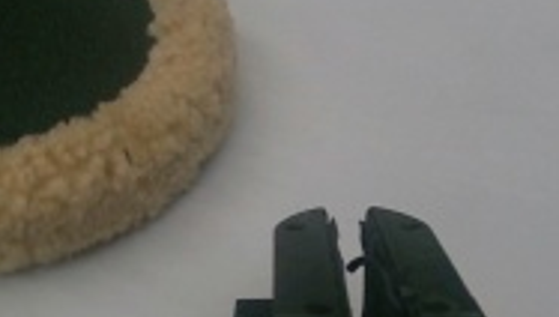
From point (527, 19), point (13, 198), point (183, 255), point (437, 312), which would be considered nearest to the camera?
point (437, 312)

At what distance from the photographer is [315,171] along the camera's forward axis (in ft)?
0.620

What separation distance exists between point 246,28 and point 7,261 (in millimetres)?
121

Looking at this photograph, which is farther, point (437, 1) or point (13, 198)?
point (437, 1)

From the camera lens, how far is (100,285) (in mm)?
160

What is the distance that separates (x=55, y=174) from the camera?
0.149 meters

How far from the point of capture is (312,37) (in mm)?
234

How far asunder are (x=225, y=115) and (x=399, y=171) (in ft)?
0.173

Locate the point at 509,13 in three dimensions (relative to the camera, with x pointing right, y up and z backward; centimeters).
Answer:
(8.6, 5.4, -24.9)

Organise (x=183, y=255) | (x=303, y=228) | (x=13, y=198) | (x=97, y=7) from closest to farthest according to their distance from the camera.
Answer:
(x=303, y=228) → (x=13, y=198) → (x=183, y=255) → (x=97, y=7)

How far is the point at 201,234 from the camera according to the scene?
17.2 cm

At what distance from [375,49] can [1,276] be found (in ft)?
0.463

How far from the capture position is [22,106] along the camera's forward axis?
0.548ft

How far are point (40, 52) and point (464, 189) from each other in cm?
12.5

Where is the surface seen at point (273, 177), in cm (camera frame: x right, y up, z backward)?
(-0.2, -0.6, -18.7)

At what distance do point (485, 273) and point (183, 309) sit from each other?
7.8 centimetres

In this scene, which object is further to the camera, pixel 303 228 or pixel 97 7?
pixel 97 7

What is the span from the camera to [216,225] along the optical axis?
174 millimetres

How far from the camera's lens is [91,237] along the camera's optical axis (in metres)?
0.160

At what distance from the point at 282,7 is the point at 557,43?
100 mm

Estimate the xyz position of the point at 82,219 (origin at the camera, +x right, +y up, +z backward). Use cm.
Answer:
(-4.7, -1.5, -15.4)

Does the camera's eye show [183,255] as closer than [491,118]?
Yes

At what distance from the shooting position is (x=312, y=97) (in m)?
0.212
